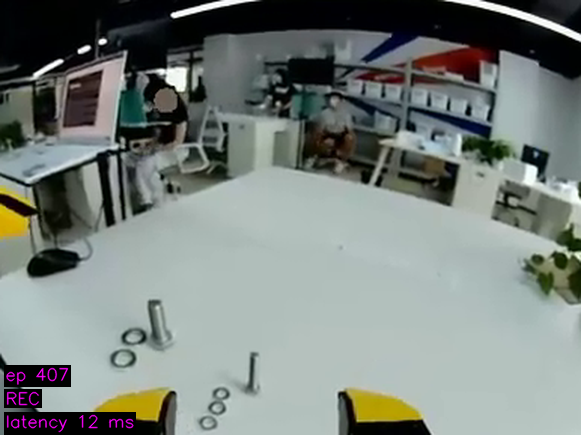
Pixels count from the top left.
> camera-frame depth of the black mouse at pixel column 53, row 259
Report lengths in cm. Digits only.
46.5
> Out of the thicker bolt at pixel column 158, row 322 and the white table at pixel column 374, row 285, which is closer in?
thicker bolt
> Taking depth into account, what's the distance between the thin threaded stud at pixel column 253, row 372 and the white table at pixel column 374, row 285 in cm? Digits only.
31.3
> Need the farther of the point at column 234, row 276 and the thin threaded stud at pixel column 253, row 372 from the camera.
point at column 234, row 276
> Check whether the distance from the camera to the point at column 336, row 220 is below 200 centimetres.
yes
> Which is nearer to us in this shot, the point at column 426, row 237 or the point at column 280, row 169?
point at column 426, row 237
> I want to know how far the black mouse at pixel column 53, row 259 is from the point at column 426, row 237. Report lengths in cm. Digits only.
86.4
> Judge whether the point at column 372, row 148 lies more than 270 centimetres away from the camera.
yes
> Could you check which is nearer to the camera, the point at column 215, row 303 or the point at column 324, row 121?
point at column 215, row 303
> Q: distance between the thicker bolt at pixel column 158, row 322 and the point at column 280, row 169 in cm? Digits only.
106.2
